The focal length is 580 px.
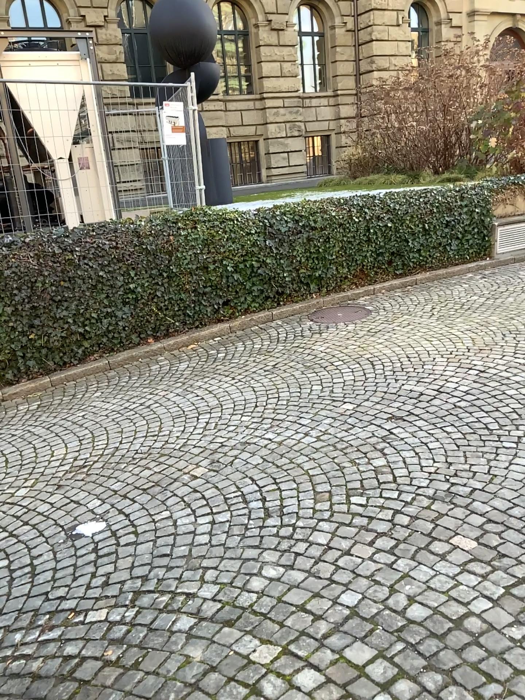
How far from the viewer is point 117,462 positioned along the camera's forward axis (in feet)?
13.4

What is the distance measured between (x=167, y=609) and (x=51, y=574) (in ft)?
2.54

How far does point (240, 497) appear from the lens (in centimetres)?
333

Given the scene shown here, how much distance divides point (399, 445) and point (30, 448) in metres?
2.82

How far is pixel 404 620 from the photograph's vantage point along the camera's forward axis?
7.13 feet

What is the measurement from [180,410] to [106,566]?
2083 millimetres

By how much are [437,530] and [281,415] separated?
6.17ft

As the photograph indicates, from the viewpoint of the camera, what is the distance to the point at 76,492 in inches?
146

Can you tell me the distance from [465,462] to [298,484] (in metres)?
0.98

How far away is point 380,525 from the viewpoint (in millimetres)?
2830

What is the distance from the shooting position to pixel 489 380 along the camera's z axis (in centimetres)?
456

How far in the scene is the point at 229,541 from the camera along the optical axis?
2887 millimetres

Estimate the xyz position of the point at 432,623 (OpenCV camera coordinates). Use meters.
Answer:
(0.63, 1.04, 2.14)

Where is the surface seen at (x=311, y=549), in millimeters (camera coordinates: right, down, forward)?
(235, 967, 2707)

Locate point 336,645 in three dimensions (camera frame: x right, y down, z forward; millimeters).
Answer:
(270, 1089, 2086)

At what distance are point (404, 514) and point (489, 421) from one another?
1.32 meters

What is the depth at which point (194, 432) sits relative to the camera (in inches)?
173

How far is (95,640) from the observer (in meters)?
2.32
